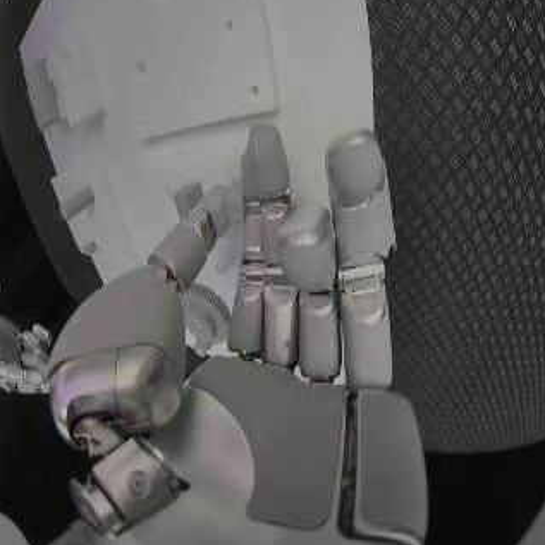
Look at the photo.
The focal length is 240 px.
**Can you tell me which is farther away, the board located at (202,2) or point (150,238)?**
My answer is point (150,238).

